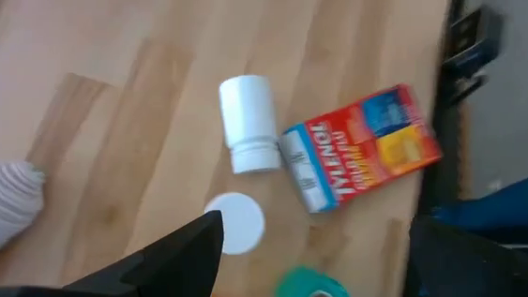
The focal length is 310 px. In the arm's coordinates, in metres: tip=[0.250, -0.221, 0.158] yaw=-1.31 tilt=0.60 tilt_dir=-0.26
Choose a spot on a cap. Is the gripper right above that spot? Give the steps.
Cap: at (236, 223)
Where the gripper would land: (268, 223)
Error right in the picture ~ -0.018 m
Error up in the picture ~ 0.000 m
Picture right, in the arm's axes = (cos(yaw), sin(yaw)) = (cos(-1.31), sin(-1.31)) = (0.258, -0.966)
Picture up, in the arm's axes = (-sin(yaw), cos(yaw)) = (0.966, 0.258)
Move = error right * picture right + error up * picture up = -0.018 * (0.258, -0.966) + 0.000 * (0.966, 0.258) = (-0.005, 0.017) m
New position = tip + move = (0.250, -0.221) + (-0.005, 0.017) = (0.245, -0.204) m
Length of the move = sqrt((-0.005)**2 + 0.017**2) = 0.018 m
Lined up (within 0.02 m)? 0.018 < 0.02, so yes
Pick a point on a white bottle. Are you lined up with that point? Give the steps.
White bottle: at (248, 124)
Where the gripper would land: (268, 223)
Error right in the picture ~ -0.007 m
Error up in the picture ~ 0.068 m
Picture right, in the arm's axes = (cos(yaw), sin(yaw)) = (cos(-1.31), sin(-1.31)) = (0.258, -0.966)
Picture up, in the arm's axes = (-sin(yaw), cos(yaw)) = (0.966, 0.258)
Move = error right * picture right + error up * picture up = -0.007 * (0.258, -0.966) + 0.068 * (0.966, 0.258) = (0.064, 0.024) m
New position = tip + move = (0.250, -0.221) + (0.064, 0.024) = (0.314, -0.197) m
Length of the move = sqrt(0.064**2 + 0.024**2) = 0.068 m
Lined up (within 0.02 m)? 0.068 >= 0.02, so no
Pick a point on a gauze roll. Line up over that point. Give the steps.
Gauze roll: at (7, 201)
Where the gripper would land: (268, 223)
Error right in the picture ~ -0.147 m
Error up in the picture ~ 0.012 m
Picture right, in the arm's axes = (cos(yaw), sin(yaw)) = (cos(-1.31), sin(-1.31)) = (0.258, -0.966)
Picture up, in the arm's axes = (-sin(yaw), cos(yaw)) = (0.966, 0.258)
Move = error right * picture right + error up * picture up = -0.147 * (0.258, -0.966) + 0.012 * (0.966, 0.258) = (-0.026, 0.145) m
New position = tip + move = (0.250, -0.221) + (-0.026, 0.145) = (0.224, -0.076) m
Length of the move = sqrt((-0.026)**2 + 0.145**2) = 0.147 m
Lined up to begin with (within 0.02 m)? 0.147 >= 0.02, so no
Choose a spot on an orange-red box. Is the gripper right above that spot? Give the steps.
Orange-red box: at (362, 146)
Where the gripper would land: (268, 223)
Error right in the picture ~ 0.088 m
Error up in the picture ~ 0.060 m
Picture right, in the arm's axes = (cos(yaw), sin(yaw)) = (cos(-1.31), sin(-1.31)) = (0.258, -0.966)
Picture up, in the arm's axes = (-sin(yaw), cos(yaw)) = (0.966, 0.258)
Move = error right * picture right + error up * picture up = 0.088 * (0.258, -0.966) + 0.060 * (0.966, 0.258) = (0.081, -0.070) m
New position = tip + move = (0.250, -0.221) + (0.081, -0.070) = (0.331, -0.291) m
Length of the move = sqrt(0.081**2 + (-0.070)**2) = 0.107 m
Lined up (within 0.02 m)? 0.107 >= 0.02, so no
